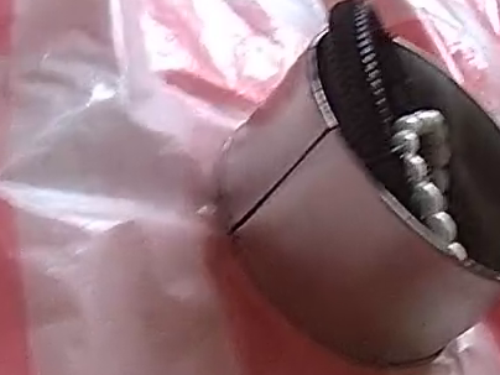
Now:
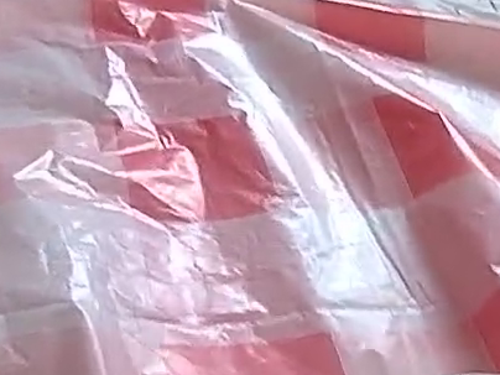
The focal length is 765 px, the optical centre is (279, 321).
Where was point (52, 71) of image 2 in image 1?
out of view
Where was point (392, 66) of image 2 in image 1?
out of view
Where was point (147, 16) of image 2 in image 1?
out of view
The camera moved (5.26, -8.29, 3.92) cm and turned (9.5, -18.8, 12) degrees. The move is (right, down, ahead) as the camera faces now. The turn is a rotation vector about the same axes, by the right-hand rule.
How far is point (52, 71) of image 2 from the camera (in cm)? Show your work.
Same point in image 1: out of view, so can't triangulate
Depth ≈ 30.0 cm
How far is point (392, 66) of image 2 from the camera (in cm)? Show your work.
Same point in image 1: out of view, so can't triangulate
Depth ≈ 34.7 cm
